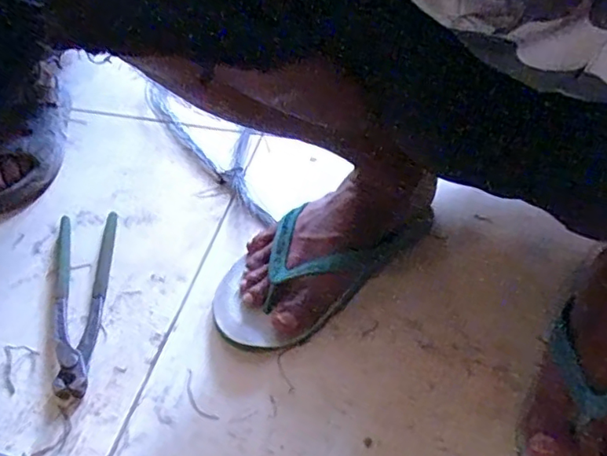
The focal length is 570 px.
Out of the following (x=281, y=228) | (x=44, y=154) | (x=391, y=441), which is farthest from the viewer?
(x=44, y=154)

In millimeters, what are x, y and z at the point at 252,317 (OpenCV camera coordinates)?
(-48, 83, 530)

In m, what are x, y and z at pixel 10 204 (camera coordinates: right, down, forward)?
(-0.339, -0.028, 0.639)

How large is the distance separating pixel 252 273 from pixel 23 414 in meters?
0.237

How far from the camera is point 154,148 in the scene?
28.70 inches

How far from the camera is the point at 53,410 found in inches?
18.92

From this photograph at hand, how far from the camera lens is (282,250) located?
0.554 meters

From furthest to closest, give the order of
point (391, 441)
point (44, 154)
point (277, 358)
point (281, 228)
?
point (44, 154)
point (281, 228)
point (277, 358)
point (391, 441)

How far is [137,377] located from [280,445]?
0.473 feet

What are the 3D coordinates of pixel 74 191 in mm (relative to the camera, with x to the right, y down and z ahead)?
(-277, -44, 671)

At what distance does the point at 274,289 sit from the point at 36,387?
23.1 centimetres

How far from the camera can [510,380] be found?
0.493 m

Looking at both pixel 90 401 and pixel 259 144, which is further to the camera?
pixel 259 144

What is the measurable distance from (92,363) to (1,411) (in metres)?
0.084

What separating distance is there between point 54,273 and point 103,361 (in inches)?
4.89

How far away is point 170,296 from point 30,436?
17.6 centimetres

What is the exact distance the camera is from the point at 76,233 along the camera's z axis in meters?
0.623

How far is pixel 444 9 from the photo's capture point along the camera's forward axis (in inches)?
10.39

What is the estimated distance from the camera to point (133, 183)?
68.5 cm

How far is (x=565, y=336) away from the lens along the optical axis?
48.7 centimetres

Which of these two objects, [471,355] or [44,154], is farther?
[44,154]

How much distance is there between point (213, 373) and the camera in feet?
1.667

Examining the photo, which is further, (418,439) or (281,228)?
(281,228)
